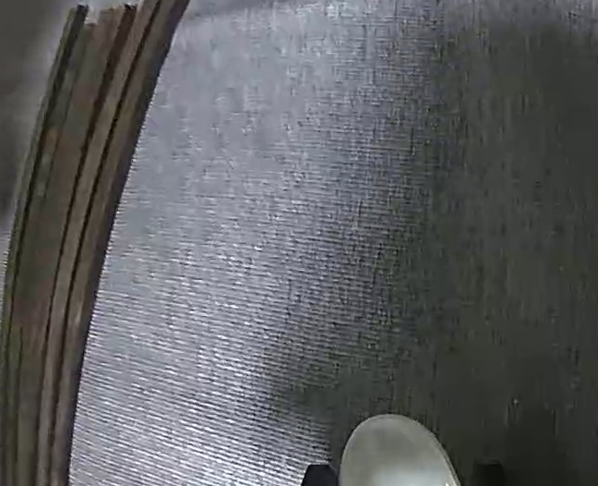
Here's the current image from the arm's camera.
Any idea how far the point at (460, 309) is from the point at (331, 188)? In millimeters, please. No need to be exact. ~44 millimeters
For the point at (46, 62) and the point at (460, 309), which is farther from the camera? The point at (46, 62)
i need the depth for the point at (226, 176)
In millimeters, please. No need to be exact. ~154 millimeters
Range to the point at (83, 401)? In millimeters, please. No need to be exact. ~157 millimeters
